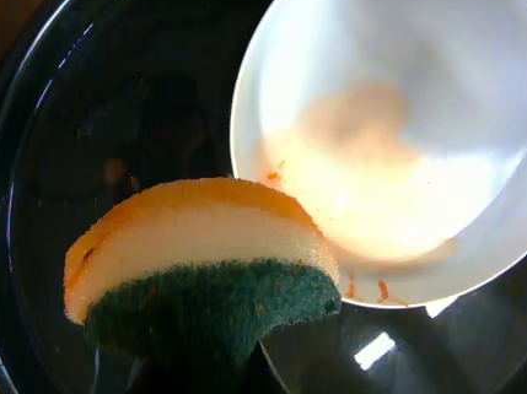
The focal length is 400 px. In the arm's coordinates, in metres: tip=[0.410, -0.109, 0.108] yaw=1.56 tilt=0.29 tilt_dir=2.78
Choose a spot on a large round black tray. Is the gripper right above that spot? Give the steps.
Large round black tray: pixel (111, 92)
Where the gripper would land: (209, 324)
Offset right in the image ≈ -0.038 m
Offset up in the image ≈ 0.059 m
Image right, in the arm's axes = (cos(yaw), sin(yaw)) = (cos(1.56), sin(1.56)) = (0.011, 1.000)
Image up, in the arm's axes = (-sin(yaw), cos(yaw)) = (-1.000, 0.011)
Move = offset right · image right + offset up · image up = -0.038 · (0.011, 1.000) + 0.059 · (-1.000, 0.011) = (-0.059, -0.037) m
Target = tip + move = (0.410, -0.109) + (-0.059, -0.037) = (0.351, -0.146) m
Distance to move = √((-0.059)² + (-0.037)²) = 0.070 m
Lined up (within 0.02 m)? 0.070 ≥ 0.02, so no
